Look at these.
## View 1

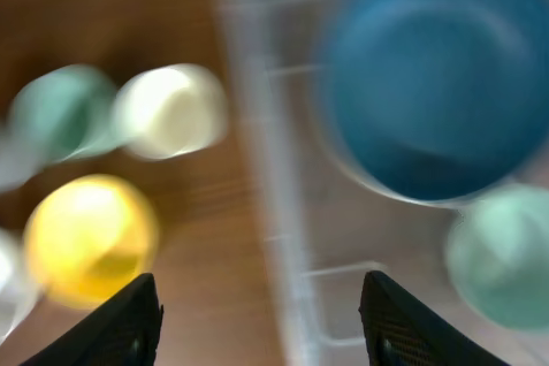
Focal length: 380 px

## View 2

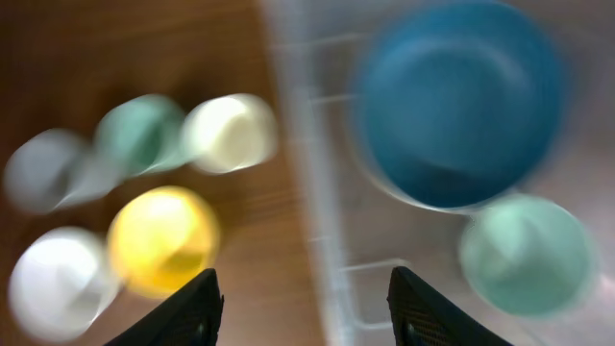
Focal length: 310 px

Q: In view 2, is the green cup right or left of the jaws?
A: right
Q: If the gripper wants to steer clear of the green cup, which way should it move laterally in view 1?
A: left
